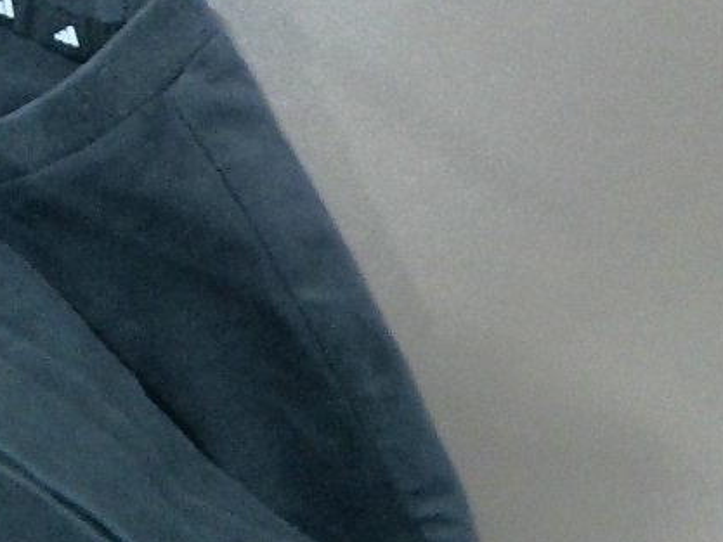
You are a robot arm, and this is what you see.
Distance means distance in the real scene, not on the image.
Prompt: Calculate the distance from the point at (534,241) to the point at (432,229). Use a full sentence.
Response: The Euclidean distance from the point at (534,241) to the point at (432,229) measures 2 centimeters.

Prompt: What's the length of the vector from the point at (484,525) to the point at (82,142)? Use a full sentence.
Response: The 3D distance between the point at (484,525) and the point at (82,142) comes to 13 centimeters.

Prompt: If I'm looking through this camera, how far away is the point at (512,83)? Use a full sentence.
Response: Judging by eye, the point at (512,83) is 19 centimeters from the camera.

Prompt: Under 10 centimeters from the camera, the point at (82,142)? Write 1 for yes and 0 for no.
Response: 0

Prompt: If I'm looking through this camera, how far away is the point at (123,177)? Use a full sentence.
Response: The point at (123,177) has a depth from the camera of 18 centimeters.

